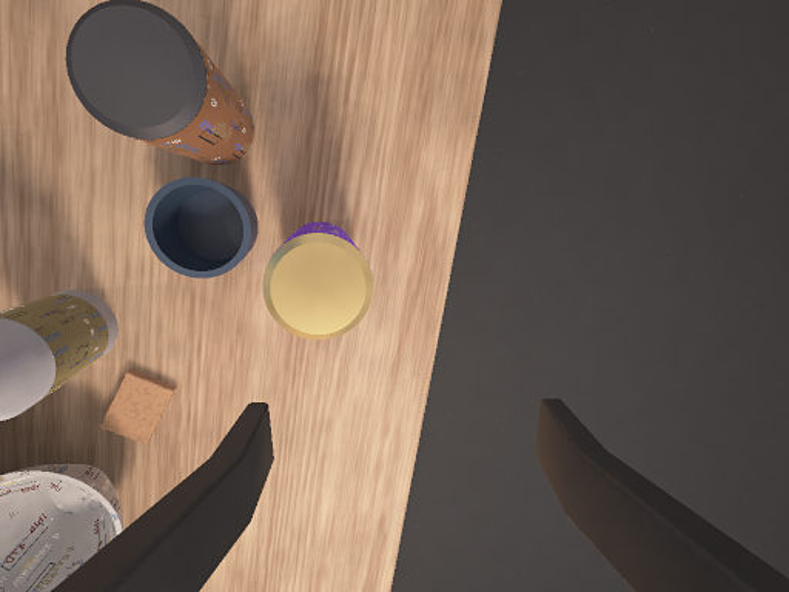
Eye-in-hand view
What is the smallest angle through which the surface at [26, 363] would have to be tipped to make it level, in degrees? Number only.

60

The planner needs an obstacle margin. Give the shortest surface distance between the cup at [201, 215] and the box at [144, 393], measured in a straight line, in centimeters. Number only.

9.8

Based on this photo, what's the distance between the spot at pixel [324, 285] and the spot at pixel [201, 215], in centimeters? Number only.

16.0

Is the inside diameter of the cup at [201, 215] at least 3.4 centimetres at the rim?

Yep

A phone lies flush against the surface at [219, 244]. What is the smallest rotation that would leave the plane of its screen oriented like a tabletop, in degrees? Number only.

0

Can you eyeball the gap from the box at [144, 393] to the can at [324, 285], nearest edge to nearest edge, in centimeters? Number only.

12.7

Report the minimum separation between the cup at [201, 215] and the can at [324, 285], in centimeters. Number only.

2.1

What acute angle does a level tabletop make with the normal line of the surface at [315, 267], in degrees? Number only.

90

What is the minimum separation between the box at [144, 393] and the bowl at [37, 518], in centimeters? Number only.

2.8

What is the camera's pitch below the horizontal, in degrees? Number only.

74

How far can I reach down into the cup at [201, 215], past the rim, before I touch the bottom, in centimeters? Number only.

4.3

